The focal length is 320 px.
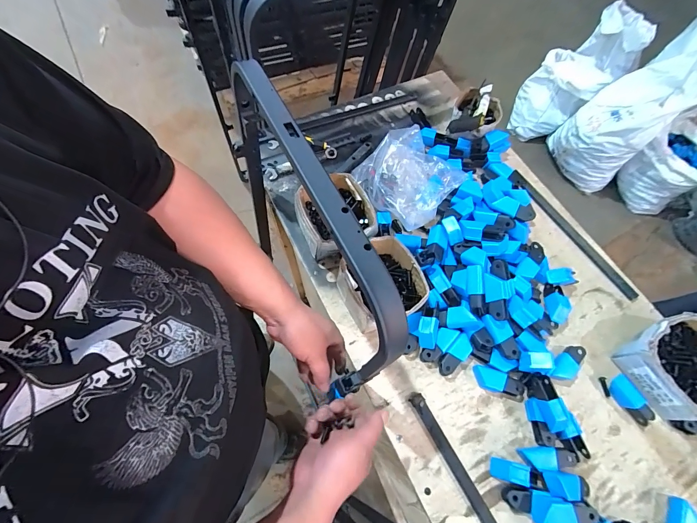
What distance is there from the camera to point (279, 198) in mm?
744

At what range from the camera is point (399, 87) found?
89.3cm

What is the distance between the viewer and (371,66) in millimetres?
1147

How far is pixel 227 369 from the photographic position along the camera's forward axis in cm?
29.4

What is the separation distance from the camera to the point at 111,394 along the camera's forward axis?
21.2cm

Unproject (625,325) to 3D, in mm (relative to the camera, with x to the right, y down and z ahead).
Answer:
(569, 131, 657)

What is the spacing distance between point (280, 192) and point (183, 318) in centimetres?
51.5

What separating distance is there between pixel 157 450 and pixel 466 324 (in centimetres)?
50.7

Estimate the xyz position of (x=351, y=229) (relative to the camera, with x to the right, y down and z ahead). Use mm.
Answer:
(3, -33, 337)

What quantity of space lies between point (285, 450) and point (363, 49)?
2.10 meters

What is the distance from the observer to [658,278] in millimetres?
1764

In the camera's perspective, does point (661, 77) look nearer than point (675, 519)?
No

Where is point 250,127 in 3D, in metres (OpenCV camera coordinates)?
(-0.175, -0.239, 0.568)

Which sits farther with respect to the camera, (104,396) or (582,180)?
(582,180)

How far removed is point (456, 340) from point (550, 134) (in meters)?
1.83

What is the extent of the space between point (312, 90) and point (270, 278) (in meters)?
1.86

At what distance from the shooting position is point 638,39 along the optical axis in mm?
1756

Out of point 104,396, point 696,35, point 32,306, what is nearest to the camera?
point 32,306

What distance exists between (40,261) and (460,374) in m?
0.60

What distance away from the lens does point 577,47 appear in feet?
6.21

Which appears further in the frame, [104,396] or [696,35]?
[696,35]

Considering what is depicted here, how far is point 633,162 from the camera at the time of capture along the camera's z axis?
1649 millimetres

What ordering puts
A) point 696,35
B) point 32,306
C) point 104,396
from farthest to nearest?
point 696,35
point 104,396
point 32,306
